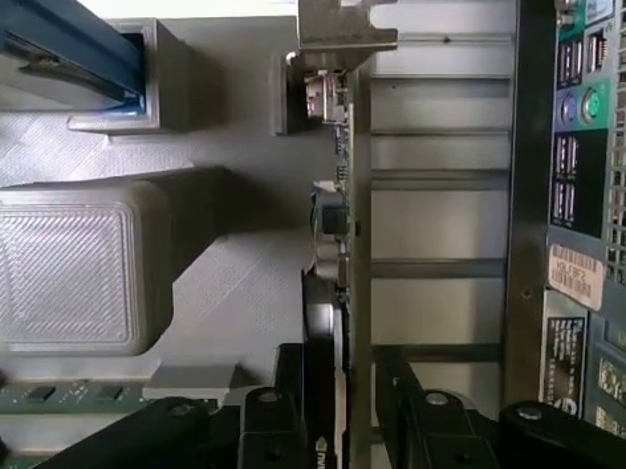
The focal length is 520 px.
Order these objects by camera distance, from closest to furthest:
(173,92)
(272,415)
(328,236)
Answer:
1. (272,415)
2. (328,236)
3. (173,92)

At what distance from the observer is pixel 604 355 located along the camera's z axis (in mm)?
212

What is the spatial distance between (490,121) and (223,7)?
0.409 feet

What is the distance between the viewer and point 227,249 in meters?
0.225

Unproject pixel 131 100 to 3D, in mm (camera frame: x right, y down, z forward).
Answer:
(-63, -47, 178)

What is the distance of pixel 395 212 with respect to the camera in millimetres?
232

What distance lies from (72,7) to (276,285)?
13.7 centimetres

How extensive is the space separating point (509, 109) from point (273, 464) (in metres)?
0.191

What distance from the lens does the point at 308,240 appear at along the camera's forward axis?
0.226 meters

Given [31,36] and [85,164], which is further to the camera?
[85,164]

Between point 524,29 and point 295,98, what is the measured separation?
3.73 inches

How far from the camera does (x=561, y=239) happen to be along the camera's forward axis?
204 millimetres

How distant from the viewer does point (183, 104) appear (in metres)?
0.207

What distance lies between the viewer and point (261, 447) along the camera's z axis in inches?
3.47

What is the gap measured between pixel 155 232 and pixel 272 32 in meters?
0.151

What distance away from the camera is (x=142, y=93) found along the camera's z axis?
17.8 centimetres

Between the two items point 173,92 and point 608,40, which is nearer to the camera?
point 608,40

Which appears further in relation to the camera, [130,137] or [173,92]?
[130,137]

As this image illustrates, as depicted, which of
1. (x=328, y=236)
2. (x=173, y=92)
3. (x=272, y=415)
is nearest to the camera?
(x=272, y=415)

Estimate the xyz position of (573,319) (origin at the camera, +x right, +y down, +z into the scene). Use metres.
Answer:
(0.108, 0.035, 0.220)

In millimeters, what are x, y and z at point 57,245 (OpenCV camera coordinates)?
(-41, 2, 81)

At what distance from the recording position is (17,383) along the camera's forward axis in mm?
229

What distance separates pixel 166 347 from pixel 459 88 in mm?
171
